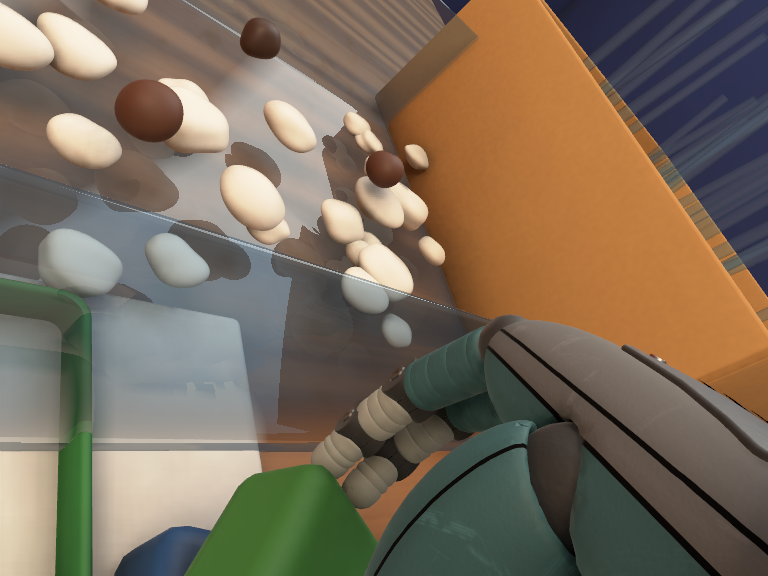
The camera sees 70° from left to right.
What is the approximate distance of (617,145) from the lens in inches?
16.10

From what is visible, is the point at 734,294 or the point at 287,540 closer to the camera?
the point at 287,540

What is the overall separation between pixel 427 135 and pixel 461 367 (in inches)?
17.71

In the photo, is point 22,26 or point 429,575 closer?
point 429,575

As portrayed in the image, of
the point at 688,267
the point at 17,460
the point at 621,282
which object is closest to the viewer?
the point at 17,460

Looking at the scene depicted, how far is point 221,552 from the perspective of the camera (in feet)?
0.45

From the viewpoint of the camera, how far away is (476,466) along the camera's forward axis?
0.251 ft

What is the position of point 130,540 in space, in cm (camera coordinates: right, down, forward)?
(-8.7, 8.7, 18.9)

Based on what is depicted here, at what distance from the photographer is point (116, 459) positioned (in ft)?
0.66

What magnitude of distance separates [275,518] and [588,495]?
9.4 centimetres

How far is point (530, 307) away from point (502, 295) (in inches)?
1.09

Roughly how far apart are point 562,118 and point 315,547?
1.320 feet

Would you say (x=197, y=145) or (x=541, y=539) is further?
(x=197, y=145)

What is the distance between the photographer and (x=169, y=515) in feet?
0.67

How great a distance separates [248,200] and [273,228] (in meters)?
0.02

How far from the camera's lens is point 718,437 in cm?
6.3

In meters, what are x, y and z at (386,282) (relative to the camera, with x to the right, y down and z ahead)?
(0.002, -0.003, 0.344)

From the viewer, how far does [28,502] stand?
0.17m

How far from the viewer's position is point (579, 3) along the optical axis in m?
2.03

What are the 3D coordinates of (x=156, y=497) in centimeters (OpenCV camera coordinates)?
(-8.4, 7.7, 20.3)

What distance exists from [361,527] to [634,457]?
0.11 metres

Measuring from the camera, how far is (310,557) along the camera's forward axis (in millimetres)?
134

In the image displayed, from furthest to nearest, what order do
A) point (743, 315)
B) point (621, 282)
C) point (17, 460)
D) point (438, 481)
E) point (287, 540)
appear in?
point (621, 282), point (743, 315), point (17, 460), point (287, 540), point (438, 481)
